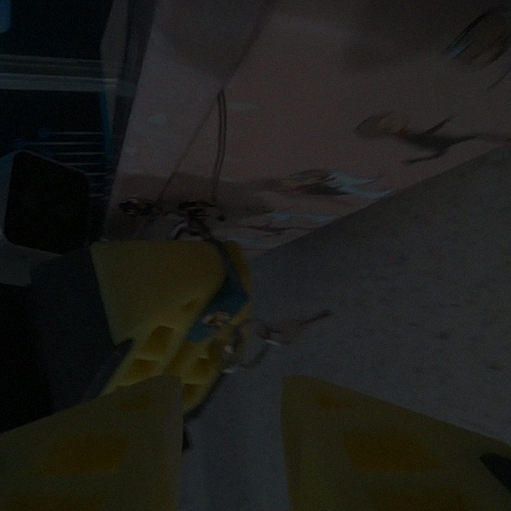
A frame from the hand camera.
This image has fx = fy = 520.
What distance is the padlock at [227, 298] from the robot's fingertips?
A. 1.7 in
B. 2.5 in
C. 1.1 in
B.
